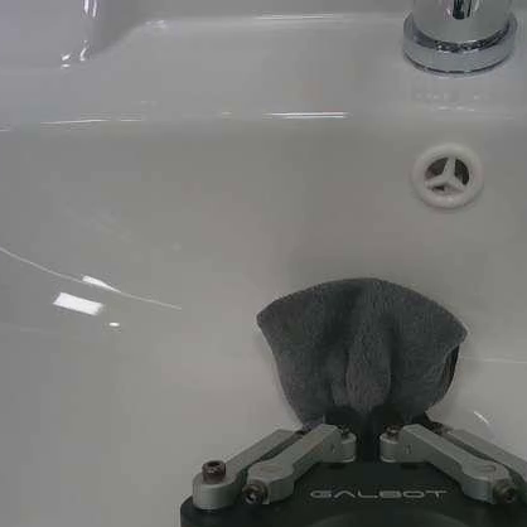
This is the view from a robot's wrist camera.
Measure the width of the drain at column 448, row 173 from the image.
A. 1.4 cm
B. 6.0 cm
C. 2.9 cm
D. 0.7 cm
C
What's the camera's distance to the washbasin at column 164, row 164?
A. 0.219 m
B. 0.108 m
A
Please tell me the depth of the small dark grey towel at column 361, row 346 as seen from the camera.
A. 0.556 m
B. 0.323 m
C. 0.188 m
C
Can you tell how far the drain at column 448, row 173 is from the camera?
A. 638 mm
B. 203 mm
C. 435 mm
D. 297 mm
B
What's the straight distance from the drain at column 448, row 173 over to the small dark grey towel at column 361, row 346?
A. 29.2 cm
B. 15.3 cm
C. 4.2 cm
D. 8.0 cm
D
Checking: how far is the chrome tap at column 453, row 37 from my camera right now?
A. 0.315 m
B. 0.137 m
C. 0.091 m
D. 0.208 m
D
